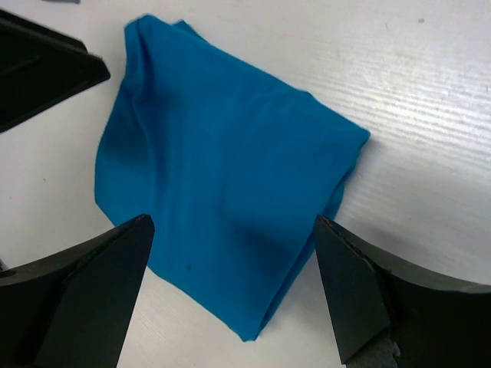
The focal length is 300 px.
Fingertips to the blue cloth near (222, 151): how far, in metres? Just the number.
0.10
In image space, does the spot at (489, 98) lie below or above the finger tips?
above
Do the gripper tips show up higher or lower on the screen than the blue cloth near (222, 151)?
lower
